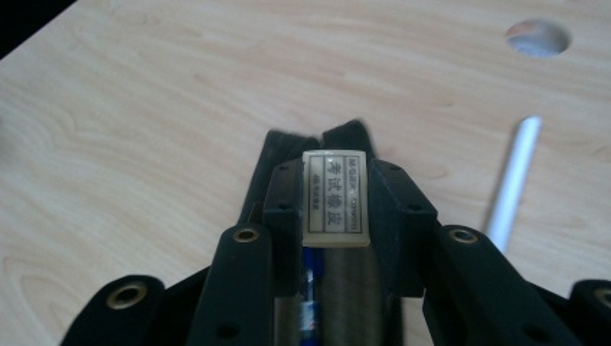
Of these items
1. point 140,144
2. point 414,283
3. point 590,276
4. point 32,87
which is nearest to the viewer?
point 414,283

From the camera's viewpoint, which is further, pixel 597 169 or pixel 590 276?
pixel 597 169

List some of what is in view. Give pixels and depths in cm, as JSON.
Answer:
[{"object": "small pale eraser", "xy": [335, 216], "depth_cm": 10.9}, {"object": "white pen", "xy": [513, 176], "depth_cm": 21.7}, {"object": "open black pencil case", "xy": [288, 147], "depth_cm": 18.7}]

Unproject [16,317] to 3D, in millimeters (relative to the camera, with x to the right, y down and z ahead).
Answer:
(-208, 105, 225)

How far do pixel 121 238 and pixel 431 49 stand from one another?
0.313m

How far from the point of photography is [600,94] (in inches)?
9.52

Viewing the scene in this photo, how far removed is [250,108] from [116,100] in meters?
0.150

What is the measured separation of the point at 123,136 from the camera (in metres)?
0.296

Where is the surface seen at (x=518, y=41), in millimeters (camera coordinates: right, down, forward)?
(194, -120, 283)

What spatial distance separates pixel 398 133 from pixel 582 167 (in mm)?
127

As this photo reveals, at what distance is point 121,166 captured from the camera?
0.278 m

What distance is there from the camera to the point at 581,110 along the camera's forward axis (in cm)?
23.8

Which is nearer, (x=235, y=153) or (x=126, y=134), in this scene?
(x=235, y=153)

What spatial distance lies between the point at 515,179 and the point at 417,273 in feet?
0.597

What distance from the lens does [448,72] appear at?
0.274m

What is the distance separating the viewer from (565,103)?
24.2 cm

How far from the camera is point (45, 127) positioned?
31.9 centimetres

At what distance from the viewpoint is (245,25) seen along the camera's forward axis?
0.349 metres
